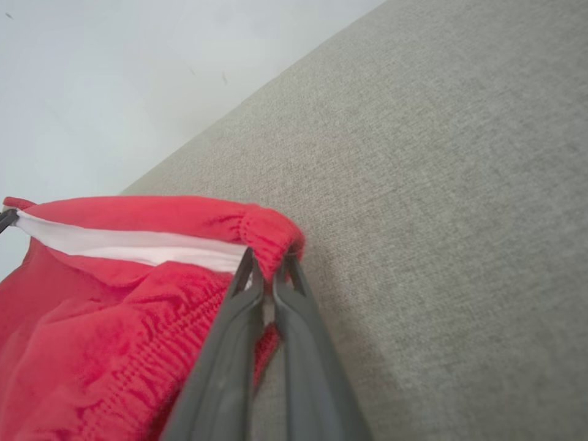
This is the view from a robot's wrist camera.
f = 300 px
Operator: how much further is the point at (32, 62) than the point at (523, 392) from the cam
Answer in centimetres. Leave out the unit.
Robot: 38.7
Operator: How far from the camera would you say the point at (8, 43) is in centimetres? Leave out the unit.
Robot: 43.6
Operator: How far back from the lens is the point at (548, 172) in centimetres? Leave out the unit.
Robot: 9.6
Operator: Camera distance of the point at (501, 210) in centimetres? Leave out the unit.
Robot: 9.7
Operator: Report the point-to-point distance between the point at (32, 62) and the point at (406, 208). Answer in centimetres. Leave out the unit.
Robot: 62.1
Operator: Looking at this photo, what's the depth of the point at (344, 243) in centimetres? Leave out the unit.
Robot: 12.1
